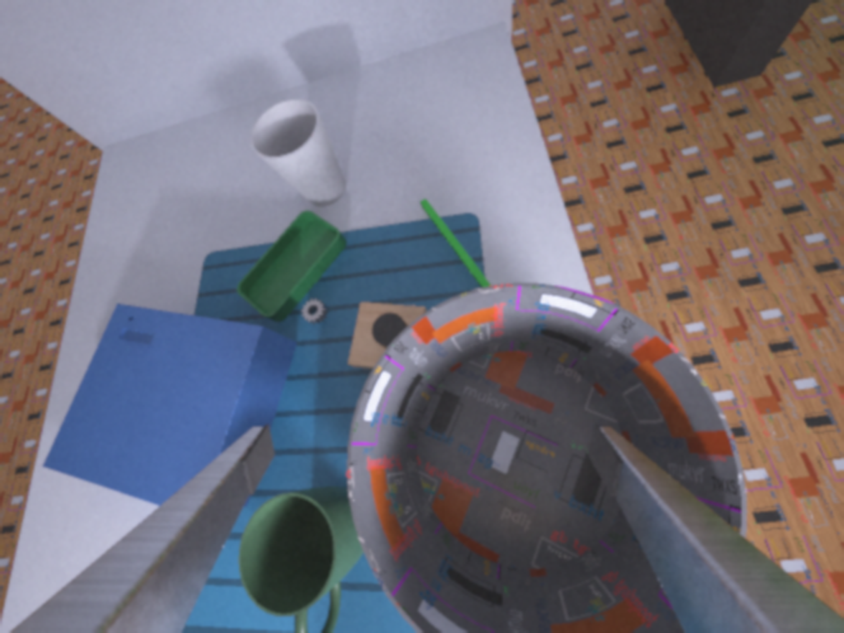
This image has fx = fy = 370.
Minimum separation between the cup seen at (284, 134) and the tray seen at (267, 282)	1.9 centimeters
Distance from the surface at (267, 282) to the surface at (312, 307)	8.4 centimeters
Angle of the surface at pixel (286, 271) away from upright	90°
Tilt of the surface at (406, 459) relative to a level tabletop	85°
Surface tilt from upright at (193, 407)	90°
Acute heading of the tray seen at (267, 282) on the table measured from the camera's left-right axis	52°
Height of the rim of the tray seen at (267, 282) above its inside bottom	2.0 centimeters
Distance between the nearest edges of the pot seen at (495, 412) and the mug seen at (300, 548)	4.3 centimeters
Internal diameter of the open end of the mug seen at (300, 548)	7.9 centimeters
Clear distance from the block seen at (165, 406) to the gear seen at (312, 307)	3.0 centimeters
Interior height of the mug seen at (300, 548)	10.5 centimeters
